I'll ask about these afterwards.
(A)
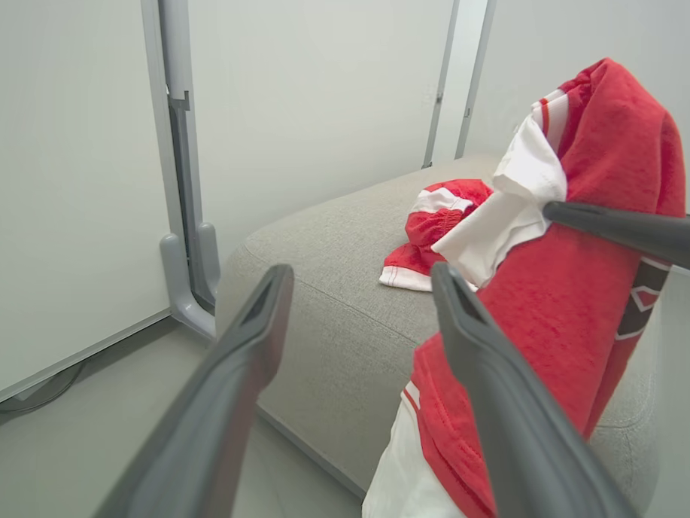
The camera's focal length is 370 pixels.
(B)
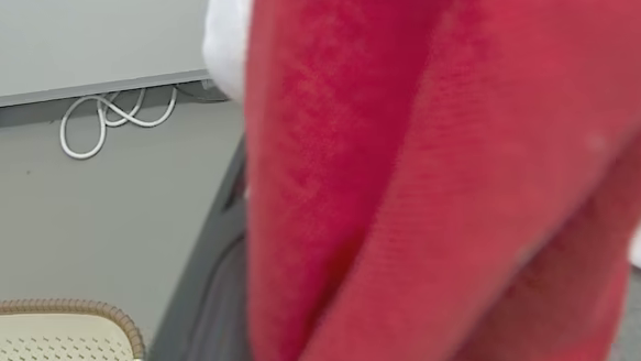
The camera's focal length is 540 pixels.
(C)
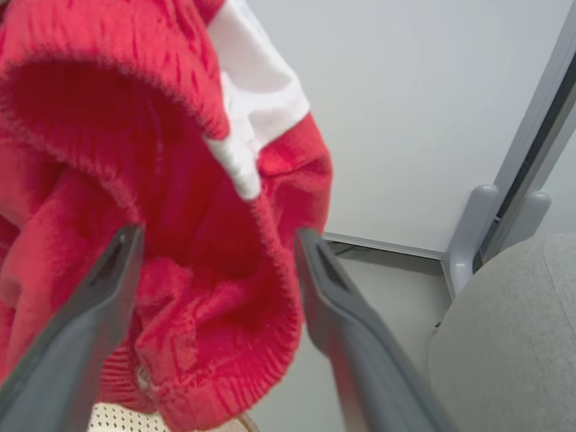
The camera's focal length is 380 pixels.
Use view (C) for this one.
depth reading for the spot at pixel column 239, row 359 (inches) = 4.2
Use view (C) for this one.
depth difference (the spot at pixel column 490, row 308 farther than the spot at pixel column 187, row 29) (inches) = 13.7
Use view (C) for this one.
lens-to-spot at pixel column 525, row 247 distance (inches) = 17.9
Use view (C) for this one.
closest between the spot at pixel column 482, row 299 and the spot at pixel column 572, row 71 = spot at pixel column 482, row 299
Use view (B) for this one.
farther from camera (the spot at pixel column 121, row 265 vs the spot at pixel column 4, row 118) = spot at pixel column 4, row 118
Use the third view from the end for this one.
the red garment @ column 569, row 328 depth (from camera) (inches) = 7.3
